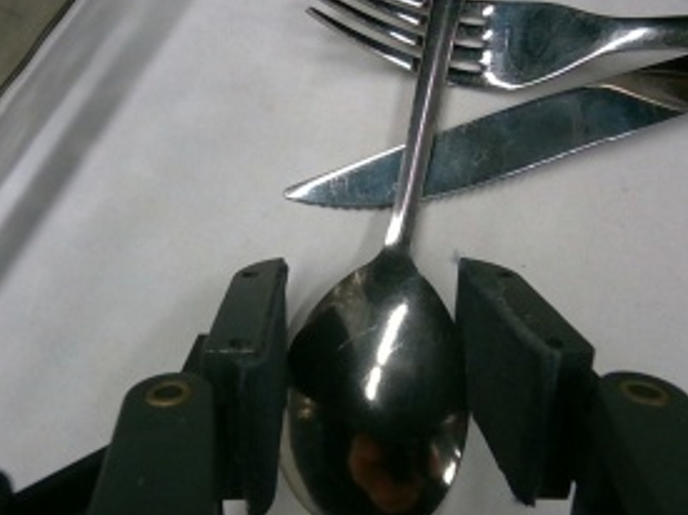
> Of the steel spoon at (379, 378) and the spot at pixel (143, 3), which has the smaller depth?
the steel spoon at (379, 378)
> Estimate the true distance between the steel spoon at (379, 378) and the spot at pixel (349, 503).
approx. 21 mm
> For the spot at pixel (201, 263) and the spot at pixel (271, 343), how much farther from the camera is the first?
approx. 40 mm
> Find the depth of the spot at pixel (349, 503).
approx. 88 mm
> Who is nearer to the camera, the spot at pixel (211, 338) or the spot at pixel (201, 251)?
the spot at pixel (211, 338)
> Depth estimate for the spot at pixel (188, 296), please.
approx. 114 mm
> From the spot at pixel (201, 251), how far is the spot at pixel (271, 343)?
approx. 48 mm
